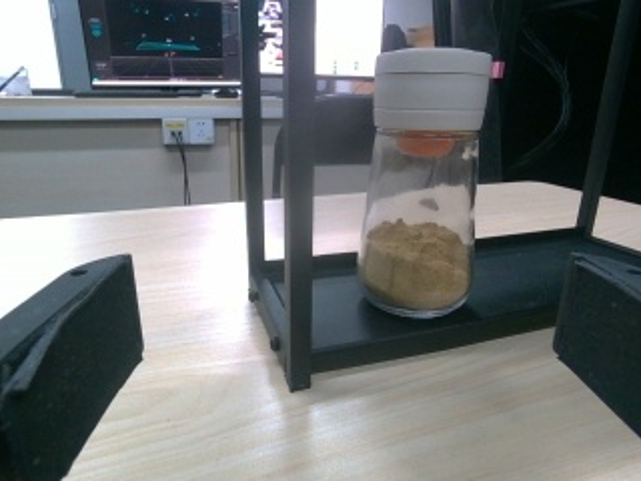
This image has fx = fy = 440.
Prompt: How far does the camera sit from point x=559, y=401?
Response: roughly 229 mm

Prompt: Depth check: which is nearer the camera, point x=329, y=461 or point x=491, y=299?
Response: point x=329, y=461

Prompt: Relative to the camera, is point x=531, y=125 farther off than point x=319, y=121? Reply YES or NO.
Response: YES

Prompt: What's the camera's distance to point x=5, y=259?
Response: roughly 405 mm

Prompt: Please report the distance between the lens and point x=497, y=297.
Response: roughly 325 mm

